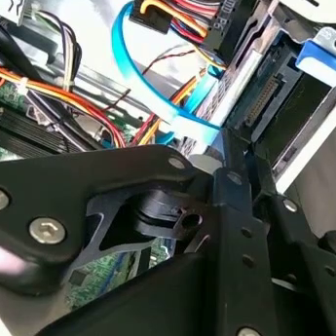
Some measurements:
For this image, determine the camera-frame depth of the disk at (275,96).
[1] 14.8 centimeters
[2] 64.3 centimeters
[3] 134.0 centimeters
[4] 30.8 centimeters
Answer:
1
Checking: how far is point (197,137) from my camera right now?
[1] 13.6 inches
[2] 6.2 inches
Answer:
2
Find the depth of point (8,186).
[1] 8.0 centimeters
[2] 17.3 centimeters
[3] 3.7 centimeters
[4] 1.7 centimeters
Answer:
1
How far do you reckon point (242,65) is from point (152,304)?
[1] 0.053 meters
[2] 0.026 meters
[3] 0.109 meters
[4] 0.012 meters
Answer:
3
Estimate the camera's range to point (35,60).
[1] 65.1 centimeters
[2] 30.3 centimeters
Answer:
2
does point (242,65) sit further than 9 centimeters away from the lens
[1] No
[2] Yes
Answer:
2
